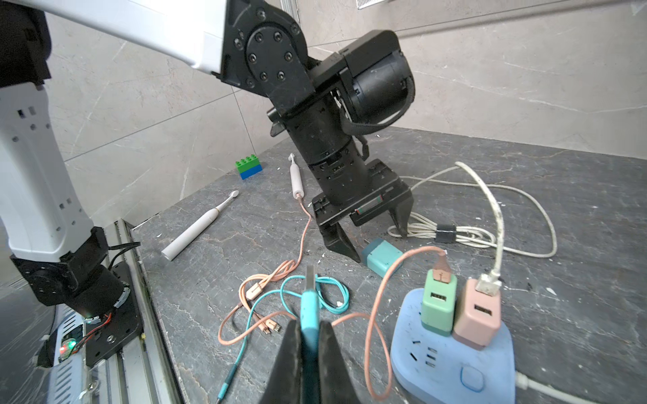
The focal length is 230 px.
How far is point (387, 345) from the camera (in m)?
0.256
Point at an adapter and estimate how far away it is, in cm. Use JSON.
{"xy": [383, 257], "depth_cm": 31.3}
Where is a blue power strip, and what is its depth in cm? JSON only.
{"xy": [455, 357], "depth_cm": 20.9}
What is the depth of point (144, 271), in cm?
44.0
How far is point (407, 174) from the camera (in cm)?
48.6
